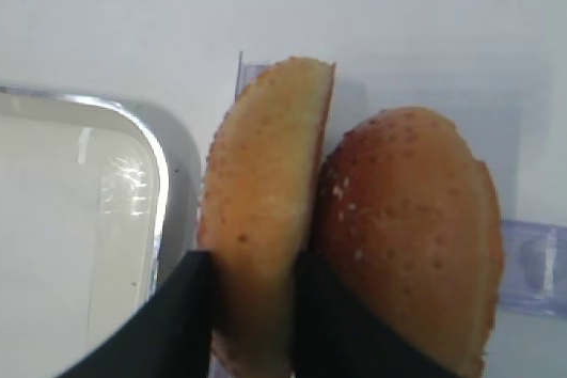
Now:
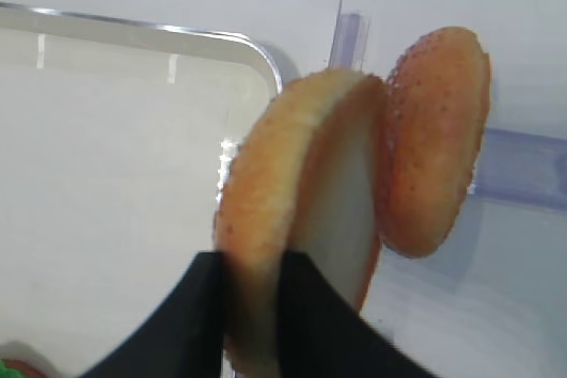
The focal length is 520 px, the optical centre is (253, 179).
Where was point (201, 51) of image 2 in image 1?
[55, 117]
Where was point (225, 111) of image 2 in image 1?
[96, 195]
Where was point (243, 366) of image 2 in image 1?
on the gripper
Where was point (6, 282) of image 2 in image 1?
out of view
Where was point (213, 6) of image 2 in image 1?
[71, 53]
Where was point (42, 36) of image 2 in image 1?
out of view
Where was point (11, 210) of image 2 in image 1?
out of view
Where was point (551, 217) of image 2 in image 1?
[518, 318]
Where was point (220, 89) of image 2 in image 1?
[87, 165]
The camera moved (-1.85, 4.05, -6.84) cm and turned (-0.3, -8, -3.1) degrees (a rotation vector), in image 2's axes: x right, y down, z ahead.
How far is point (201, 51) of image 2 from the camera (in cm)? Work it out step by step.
In image 1: (55, 117)
Lens distortion: small
Corrected for the turn = (55, 117) rotated by (0.3, 8, 3.1) degrees = (138, 109)
Shift in x = 138 − 201 = -63 px
Pixels from centre = 138 − 253 = -115 px
Depth = (focal length × move right − pixels from centre × move ahead) / shift = (520 × (-1.85) − (-115) × (-6.84)) / (-63) = (-962 − 786.6) / (-63) = -1748.6 / (-63) = 27.8 cm
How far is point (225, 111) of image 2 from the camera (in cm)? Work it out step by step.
In image 1: (96, 195)
Lens distortion: small
Corrected for the turn = (96, 195) rotated by (0.3, 8, 3.1) degrees = (172, 185)
Shift in y = 185 − 111 = 74 px
Pixels from centre = 185 − 179 = 6 px
Depth = (focal length × move down − pixels from centre × move ahead) / shift = (520 × 4.05 − 6 × (-6.84)) / 74 = (2106 − (-41.04)) / 74 = 2147.04 / 74 = 29.0 cm
